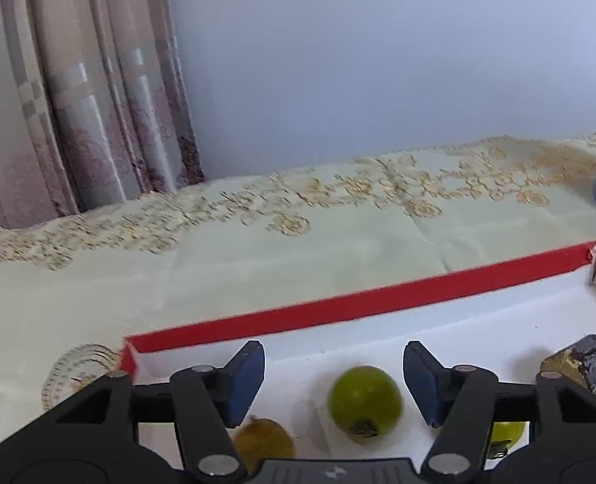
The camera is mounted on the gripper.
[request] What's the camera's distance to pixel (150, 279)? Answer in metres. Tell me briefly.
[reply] In this image, the depth of pixel (150, 279) is roughly 0.306 metres.
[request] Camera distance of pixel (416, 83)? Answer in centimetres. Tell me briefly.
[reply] The estimated depth of pixel (416, 83) from the camera is 88.2 centimetres.
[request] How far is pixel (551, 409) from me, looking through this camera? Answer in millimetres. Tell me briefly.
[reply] The camera is separated from pixel (551, 409) by 67 millimetres.
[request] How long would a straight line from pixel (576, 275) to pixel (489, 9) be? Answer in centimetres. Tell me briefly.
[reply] Measured in 3D, the distance from pixel (576, 275) to pixel (489, 9) is 78.9 centimetres.
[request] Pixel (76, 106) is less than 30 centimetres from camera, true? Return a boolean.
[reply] False
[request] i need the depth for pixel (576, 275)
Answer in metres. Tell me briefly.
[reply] Pixel (576, 275) sits 0.219 metres from the camera.
